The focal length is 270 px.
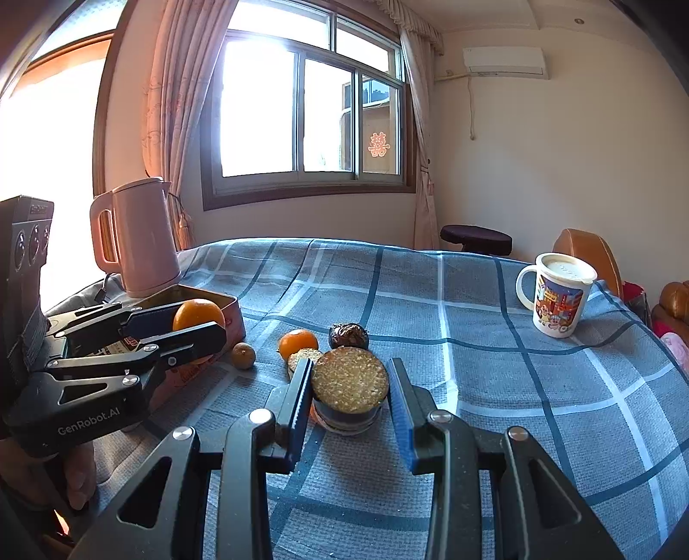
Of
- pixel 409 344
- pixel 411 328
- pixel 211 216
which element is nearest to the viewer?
pixel 409 344

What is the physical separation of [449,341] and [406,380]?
0.207 meters

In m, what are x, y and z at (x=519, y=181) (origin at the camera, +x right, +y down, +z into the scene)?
(1.508, -1.007, 1.789)

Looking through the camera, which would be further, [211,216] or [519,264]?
[211,216]

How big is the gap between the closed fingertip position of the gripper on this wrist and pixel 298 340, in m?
0.134

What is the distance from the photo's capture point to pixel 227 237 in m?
1.226

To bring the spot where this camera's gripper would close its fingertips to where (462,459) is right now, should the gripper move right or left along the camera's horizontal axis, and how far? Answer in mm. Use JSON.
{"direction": "right", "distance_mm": 29}

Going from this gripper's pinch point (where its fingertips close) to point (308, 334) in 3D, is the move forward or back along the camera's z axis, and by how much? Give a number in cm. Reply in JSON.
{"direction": "forward", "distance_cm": 13.2}

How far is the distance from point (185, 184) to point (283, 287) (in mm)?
978

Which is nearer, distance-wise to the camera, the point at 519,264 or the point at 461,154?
the point at 519,264

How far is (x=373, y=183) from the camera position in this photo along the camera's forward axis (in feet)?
6.308

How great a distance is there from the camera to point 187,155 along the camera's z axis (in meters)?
0.860

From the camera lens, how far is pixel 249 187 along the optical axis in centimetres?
126.7

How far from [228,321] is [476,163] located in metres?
2.527

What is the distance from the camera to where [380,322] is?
1.114ft

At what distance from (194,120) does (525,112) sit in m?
2.450

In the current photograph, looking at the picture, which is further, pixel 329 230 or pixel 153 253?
pixel 329 230

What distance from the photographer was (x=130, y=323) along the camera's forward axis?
12.8cm

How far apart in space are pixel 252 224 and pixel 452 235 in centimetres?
145.5

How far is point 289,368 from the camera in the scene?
0.221m

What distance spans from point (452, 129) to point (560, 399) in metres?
2.639

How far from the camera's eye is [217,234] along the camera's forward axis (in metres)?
1.181

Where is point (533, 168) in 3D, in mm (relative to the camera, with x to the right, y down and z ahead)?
(1596, -1097, 1649)

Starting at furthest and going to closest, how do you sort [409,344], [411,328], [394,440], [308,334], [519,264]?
[519,264], [411,328], [409,344], [308,334], [394,440]

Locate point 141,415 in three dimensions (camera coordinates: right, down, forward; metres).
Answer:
(-0.086, 0.049, 0.077)

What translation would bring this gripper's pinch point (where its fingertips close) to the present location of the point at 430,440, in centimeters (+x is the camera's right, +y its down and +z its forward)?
(2.4, 0.8, -5.9)

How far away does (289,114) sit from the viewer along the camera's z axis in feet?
4.300
